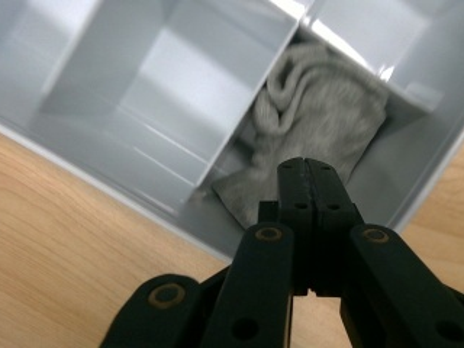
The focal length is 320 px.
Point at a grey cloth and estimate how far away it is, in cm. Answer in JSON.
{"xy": [318, 113], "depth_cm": 13.3}
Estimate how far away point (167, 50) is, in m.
0.162
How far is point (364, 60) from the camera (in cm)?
16.8
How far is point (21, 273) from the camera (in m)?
0.175
